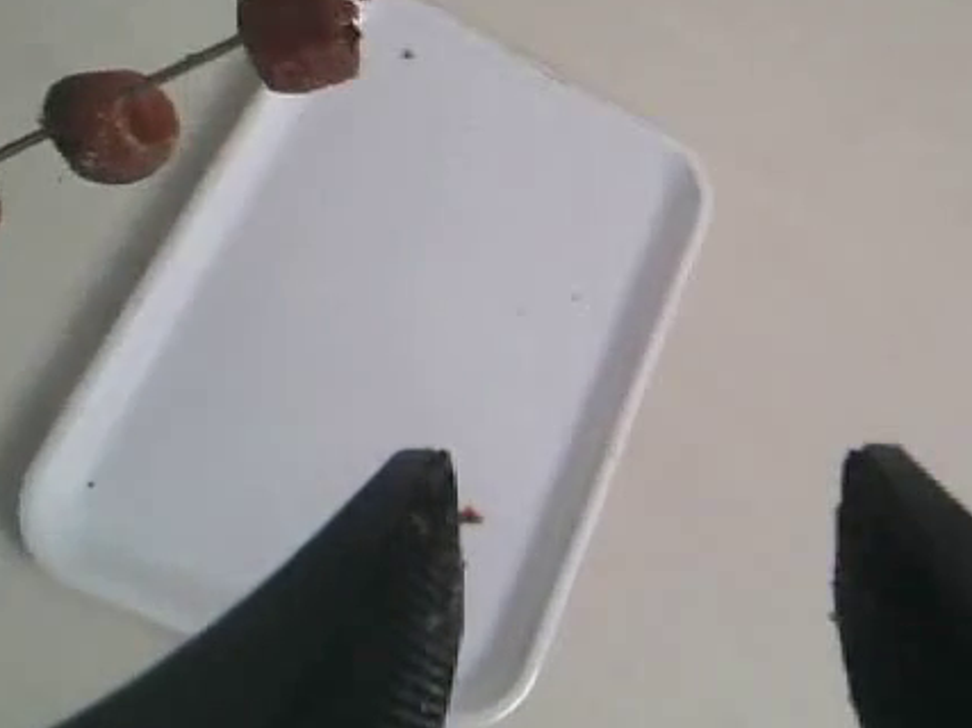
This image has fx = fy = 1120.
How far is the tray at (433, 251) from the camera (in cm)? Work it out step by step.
Actual size ~ 19.9 cm
Edges: (157, 256), (620, 448)
Apparent size = sqrt((620 - 157)**2 + (448 - 256)**2) = 501 px
Distance = focal length * actual size / apparent size = 1120 * 19.9 / 501 = 44.5 cm
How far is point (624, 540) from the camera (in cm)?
46.7
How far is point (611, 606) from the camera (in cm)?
45.8
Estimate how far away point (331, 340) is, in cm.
44.9
